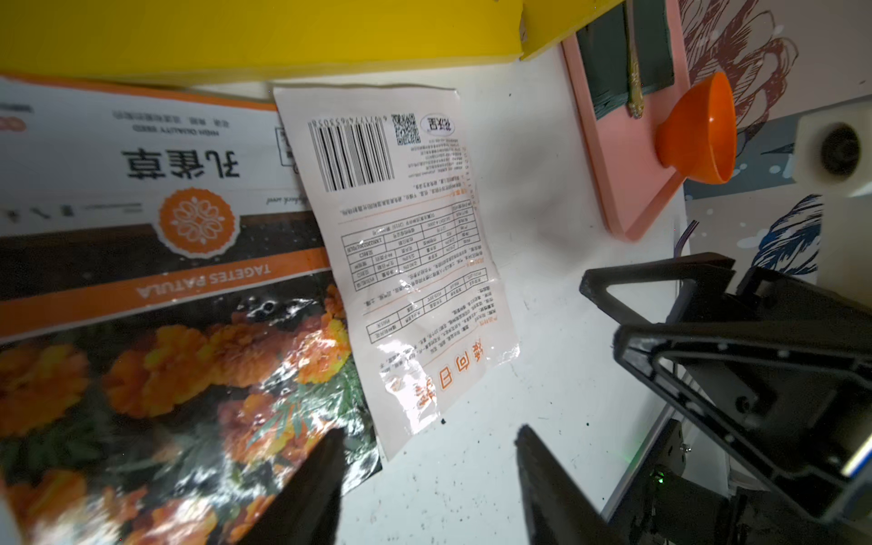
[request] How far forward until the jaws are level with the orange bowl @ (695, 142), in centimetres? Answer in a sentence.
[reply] Depth-wise, along the approach, the orange bowl @ (695, 142) lies in front of the fingers by 28.6 centimetres.
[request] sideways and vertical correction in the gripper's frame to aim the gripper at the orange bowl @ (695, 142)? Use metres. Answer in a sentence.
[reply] The sideways and vertical offset from the gripper's axis to the orange bowl @ (695, 142) is 0.284 metres right and 0.050 metres up.
